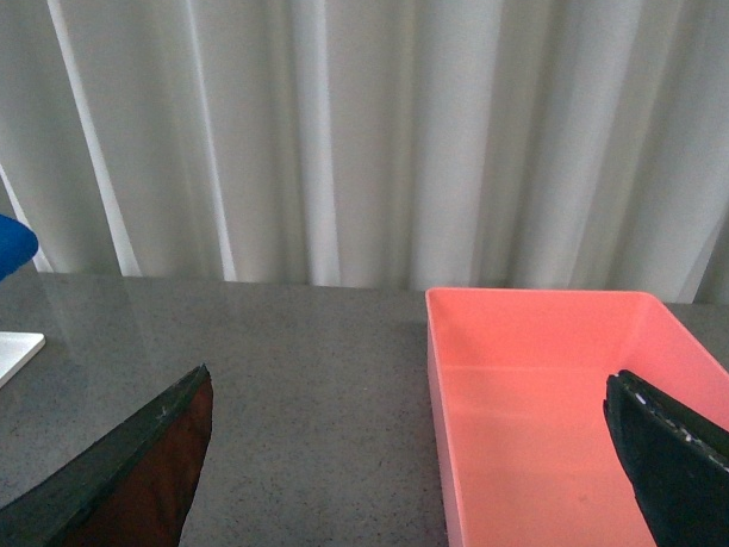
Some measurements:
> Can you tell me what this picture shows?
Two dark gripper fingers reach over a grey speckled surface with an open coral-pink bin on the right, a blue object and a white item at the left edge, and a pale curtain behind.
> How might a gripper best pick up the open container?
Grip it by its rim.
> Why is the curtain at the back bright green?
The curtain at the back isn't green; it's a pale grey-white.
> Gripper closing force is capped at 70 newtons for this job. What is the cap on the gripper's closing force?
The closing force is capped at 70 newtons.
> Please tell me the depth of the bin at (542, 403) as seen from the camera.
Approximately 50 cm
